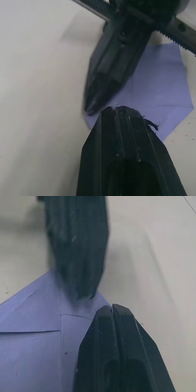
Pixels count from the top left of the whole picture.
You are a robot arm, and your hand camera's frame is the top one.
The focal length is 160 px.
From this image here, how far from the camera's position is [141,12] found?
9.7cm

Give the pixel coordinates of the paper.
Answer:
(158, 85)

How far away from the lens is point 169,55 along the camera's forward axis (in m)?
0.124

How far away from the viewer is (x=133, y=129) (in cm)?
6.6

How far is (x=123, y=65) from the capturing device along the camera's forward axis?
100 mm

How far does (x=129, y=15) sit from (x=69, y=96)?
0.067m

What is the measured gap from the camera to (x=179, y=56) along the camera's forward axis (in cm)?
12.5

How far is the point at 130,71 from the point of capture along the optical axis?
4.01 inches

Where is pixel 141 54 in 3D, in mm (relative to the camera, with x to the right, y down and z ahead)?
(29, -29, 107)

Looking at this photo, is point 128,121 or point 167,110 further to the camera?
point 167,110

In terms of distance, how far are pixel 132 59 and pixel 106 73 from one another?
0.020 m

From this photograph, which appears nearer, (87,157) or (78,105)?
(87,157)

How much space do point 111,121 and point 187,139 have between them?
0.193 ft

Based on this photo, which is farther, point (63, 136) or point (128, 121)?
point (63, 136)

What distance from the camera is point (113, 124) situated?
0.069 m

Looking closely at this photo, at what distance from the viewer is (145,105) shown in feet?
0.350

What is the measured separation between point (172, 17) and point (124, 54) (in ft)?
0.193

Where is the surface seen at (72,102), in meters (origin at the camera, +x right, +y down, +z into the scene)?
(-0.018, 0.003, 0.114)
